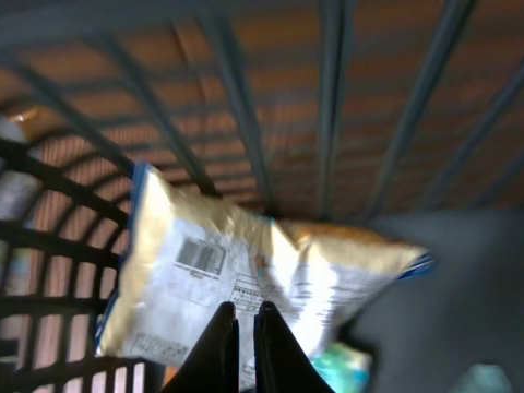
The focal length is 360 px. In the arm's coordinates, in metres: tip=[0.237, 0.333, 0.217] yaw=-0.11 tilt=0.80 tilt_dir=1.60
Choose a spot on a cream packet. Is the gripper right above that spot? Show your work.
Cream packet: pixel (214, 254)
Where the gripper would land: (276, 322)
Gap right in the image ≈ -0.028 m
Gap up in the image ≈ 0.036 m
Image right, in the arm's axes = (cos(yaw), sin(yaw)) = (cos(-0.11), sin(-0.11)) = (0.994, -0.110)
Image up, in the arm's axes = (-sin(yaw), cos(yaw)) = (0.110, 0.994)
Move = gap right × image right + gap up × image up = -0.028 × (0.994, -0.110) + 0.036 × (0.110, 0.994) = (-0.024, 0.039) m
Goal = tip + move = (0.237, 0.333) + (-0.024, 0.039) = (0.213, 0.372) m
Distance to move = √((-0.024)² + 0.039²) = 0.046 m
Lined up (within 0.02 m)? 0.046 ≥ 0.02, so no
